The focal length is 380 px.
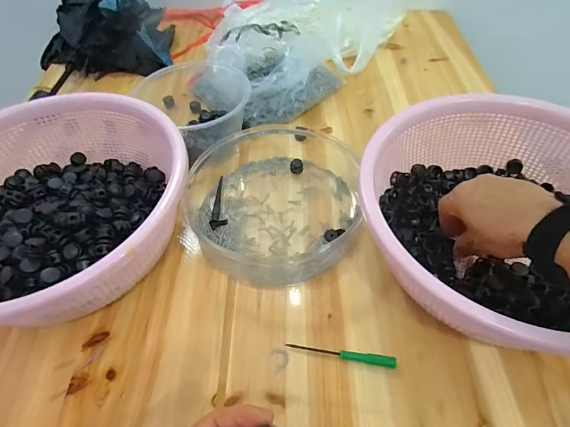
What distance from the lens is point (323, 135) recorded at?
541mm

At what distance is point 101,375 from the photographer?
347mm

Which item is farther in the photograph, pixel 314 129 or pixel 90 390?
pixel 314 129

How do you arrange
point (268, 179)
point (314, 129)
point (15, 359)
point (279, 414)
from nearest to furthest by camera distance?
point (279, 414)
point (15, 359)
point (268, 179)
point (314, 129)

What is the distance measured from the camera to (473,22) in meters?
1.822

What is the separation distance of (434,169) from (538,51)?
175.0cm

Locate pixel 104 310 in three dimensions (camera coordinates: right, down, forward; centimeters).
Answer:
(-18.0, 9.7, 38.3)

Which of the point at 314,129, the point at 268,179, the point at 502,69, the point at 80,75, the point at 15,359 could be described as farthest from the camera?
the point at 502,69

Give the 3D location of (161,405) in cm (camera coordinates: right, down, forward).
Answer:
(-10.6, 16.6, 32.9)

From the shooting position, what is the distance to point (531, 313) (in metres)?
0.330

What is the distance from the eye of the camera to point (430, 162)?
45.5 cm

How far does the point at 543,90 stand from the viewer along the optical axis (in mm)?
1787

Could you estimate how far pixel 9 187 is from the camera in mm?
442

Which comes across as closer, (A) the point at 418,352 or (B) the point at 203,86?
(A) the point at 418,352

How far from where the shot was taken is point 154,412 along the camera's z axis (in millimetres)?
326

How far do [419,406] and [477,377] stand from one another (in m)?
0.060

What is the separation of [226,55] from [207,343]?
0.416 m

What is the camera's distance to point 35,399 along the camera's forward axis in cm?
33.8

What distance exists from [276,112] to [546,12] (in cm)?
172.7

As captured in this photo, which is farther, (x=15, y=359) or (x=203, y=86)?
(x=203, y=86)

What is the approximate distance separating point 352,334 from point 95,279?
22.9 cm

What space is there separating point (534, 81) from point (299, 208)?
1890mm

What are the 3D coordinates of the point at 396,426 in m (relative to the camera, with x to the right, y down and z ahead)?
(0.090, 0.173, 0.306)
